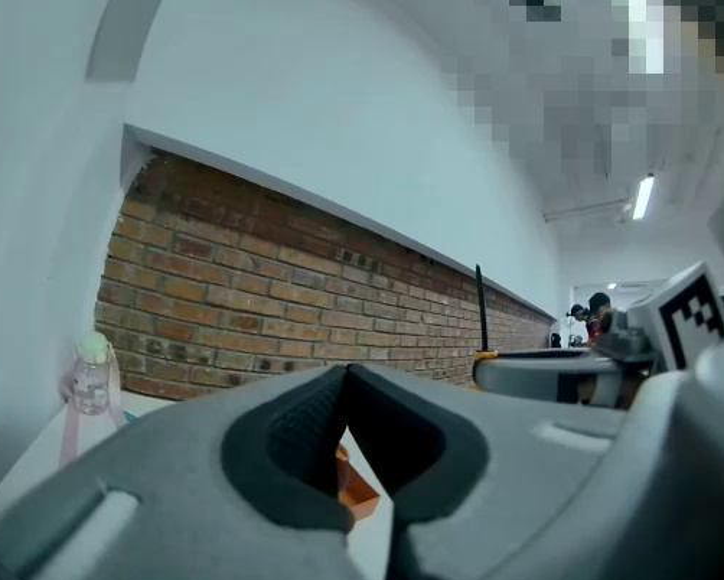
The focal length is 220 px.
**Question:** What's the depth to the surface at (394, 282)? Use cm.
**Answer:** That's 94.1 centimetres.

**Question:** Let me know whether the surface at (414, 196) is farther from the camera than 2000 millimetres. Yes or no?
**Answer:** No.

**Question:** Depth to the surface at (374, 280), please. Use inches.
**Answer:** Estimated at 34.4 inches.

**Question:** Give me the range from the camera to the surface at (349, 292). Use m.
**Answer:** The camera is 0.806 metres from the surface at (349, 292).

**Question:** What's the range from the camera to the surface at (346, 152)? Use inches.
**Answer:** About 23.6 inches.

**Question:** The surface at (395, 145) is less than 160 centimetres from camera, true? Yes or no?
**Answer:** Yes.

